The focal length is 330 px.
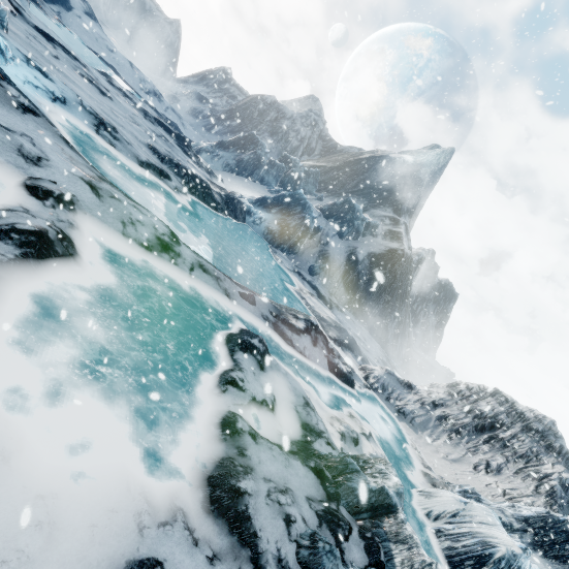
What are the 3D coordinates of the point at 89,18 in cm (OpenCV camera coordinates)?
(-2954, -4057, 5104)

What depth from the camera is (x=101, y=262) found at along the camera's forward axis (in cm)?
674

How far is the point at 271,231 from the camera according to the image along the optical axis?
31.7m

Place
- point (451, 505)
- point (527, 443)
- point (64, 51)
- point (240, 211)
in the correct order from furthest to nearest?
1. point (240, 211)
2. point (64, 51)
3. point (527, 443)
4. point (451, 505)

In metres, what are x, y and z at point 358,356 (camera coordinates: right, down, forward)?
(4.42, 4.24, 19.34)

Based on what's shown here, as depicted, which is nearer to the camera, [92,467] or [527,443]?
[92,467]

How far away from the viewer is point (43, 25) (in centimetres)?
2312

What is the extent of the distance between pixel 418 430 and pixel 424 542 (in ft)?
25.6

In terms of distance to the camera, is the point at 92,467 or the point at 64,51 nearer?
the point at 92,467

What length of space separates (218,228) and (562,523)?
63.4ft

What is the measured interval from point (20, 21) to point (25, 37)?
11.2 feet

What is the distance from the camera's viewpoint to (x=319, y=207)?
41.0 metres

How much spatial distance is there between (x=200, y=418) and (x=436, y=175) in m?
67.6

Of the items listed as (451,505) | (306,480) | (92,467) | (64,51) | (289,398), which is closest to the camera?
(92,467)

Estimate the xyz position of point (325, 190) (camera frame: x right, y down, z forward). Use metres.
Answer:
(6.82, -15.29, 53.18)

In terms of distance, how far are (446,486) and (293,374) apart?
7.20 m

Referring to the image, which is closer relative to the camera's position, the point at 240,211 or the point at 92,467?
the point at 92,467

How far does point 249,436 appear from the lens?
5.38m

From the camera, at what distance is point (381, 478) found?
19.8 ft

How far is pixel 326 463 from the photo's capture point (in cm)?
604

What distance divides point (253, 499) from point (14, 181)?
7009 mm

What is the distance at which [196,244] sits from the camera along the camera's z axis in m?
13.5

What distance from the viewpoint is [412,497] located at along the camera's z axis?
9792 millimetres
